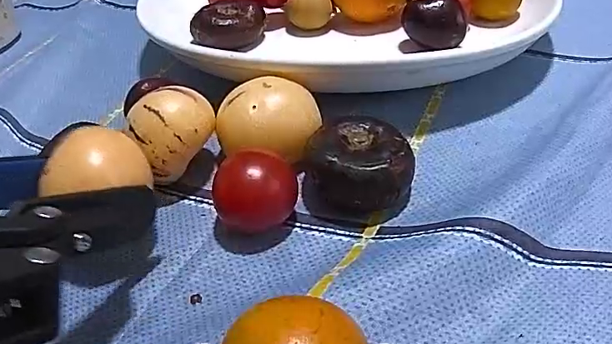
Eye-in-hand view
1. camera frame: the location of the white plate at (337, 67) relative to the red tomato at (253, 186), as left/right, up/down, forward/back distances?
right 3.0 centimeters, up 5.1 centimeters, forward 2.8 centimeters
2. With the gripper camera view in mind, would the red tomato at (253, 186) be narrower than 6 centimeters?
yes
